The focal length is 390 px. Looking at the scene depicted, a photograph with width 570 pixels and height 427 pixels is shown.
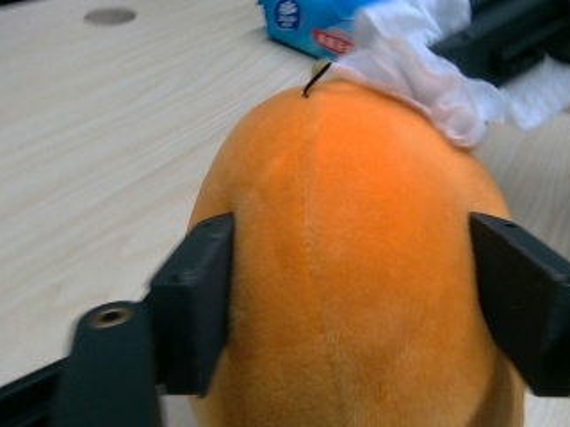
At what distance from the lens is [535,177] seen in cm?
25.7

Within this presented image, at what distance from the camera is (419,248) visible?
79mm

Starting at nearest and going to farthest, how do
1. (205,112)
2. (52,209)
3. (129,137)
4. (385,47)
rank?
1. (385,47)
2. (52,209)
3. (129,137)
4. (205,112)

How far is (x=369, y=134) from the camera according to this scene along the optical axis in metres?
0.09

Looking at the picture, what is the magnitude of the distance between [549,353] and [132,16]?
0.47 metres

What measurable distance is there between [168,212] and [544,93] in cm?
18.9

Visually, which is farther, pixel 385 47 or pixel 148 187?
pixel 148 187

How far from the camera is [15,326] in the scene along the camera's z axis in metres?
0.18

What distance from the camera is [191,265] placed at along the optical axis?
0.232ft

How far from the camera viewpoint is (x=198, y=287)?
68 millimetres

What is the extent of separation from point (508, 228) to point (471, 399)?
0.122 ft

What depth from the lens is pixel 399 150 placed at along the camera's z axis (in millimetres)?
86

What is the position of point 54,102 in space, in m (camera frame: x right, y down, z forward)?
(-0.170, -0.083, 0.302)

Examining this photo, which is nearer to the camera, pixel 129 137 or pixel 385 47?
pixel 385 47

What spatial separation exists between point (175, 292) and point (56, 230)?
7.20 inches

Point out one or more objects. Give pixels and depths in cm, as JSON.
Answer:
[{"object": "toy", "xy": [351, 248], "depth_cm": 7.6}]

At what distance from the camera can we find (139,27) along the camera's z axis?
1.305 ft

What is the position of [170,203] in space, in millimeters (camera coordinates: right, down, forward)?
(-66, -6, 232)
